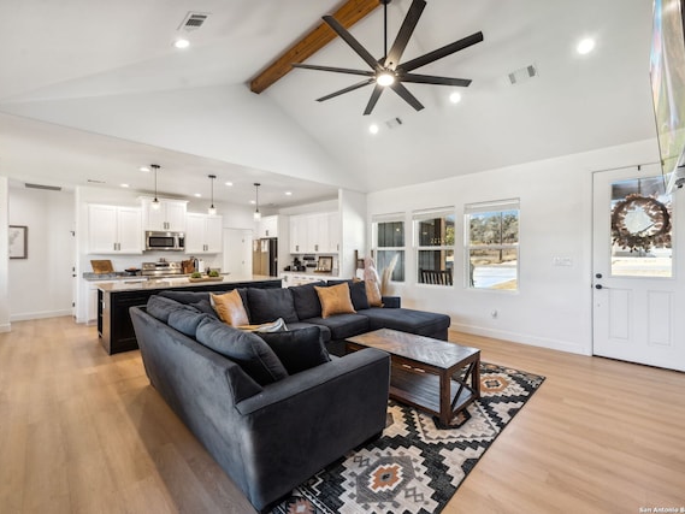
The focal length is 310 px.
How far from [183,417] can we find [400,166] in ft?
15.3

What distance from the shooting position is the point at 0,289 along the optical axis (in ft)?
17.0

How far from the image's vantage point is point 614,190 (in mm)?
3577

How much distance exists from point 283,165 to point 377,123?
162 centimetres

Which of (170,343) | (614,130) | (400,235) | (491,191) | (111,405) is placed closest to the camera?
(170,343)

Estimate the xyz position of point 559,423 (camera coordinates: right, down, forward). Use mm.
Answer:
(1658, 1266, 2262)

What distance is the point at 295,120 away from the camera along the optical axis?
5.15 metres

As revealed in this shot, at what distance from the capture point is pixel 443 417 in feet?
7.30

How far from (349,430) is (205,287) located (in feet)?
11.9

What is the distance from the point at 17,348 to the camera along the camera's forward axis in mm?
4355

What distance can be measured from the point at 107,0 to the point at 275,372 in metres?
2.45

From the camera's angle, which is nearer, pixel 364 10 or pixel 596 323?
pixel 364 10

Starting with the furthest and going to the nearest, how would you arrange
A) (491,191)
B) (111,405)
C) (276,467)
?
(491,191)
(111,405)
(276,467)

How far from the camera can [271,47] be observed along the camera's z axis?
3578mm

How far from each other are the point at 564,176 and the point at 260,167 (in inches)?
167

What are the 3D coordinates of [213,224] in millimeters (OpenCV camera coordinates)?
(-3021, -771, 7462)

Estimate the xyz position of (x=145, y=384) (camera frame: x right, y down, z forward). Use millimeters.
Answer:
(-1926, 1253, 3129)

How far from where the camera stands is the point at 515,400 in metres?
2.60

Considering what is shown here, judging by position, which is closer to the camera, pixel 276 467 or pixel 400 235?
pixel 276 467

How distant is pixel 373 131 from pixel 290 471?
4.53 metres

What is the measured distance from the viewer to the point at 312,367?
184 cm

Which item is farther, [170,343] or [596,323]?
[596,323]

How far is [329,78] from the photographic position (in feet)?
13.5
